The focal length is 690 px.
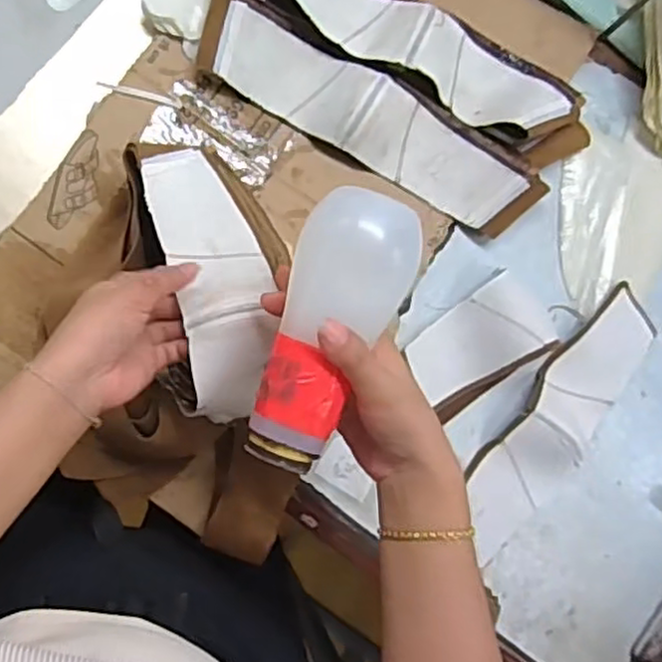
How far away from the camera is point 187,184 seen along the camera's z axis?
53.2cm

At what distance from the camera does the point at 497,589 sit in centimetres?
67.3

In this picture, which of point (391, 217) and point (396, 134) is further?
point (396, 134)

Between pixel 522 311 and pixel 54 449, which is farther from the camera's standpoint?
pixel 522 311

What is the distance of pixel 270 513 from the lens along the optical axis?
0.59m

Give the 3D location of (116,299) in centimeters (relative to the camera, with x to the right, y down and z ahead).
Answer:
(-13.2, -2.0, 40.8)

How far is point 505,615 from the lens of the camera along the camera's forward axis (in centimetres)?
67.5

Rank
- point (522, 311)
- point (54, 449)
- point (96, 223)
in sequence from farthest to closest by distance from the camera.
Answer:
point (522, 311), point (96, 223), point (54, 449)

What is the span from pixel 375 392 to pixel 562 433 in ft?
1.03

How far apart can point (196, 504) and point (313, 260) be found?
0.894 ft

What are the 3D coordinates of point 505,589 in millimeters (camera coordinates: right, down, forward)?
(149, 232, 675)

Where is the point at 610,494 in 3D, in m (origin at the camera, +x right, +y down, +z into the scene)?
(0.247, 0.147, 0.700)

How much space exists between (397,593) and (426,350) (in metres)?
0.26

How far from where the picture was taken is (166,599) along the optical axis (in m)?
0.44

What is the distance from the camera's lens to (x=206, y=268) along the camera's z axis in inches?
19.35

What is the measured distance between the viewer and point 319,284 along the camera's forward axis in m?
0.41

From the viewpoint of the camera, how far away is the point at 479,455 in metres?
0.66

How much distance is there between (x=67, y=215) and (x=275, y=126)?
0.21 meters

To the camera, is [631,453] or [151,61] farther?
[631,453]

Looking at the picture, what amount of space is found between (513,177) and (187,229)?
303 mm

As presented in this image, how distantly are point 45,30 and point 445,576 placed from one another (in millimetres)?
543

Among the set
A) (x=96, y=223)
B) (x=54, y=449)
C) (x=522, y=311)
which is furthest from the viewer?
(x=522, y=311)

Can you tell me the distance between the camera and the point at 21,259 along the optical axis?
55.8 centimetres
